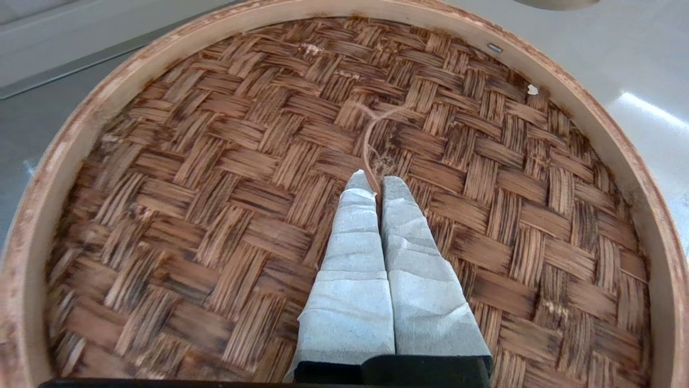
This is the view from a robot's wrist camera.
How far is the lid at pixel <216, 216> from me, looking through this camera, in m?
Depth: 0.14m.

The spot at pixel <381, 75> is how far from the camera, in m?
Somewhere near 0.18m.

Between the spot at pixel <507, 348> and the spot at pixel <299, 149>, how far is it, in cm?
Approximately 12cm.

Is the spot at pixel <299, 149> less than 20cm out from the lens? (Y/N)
Y

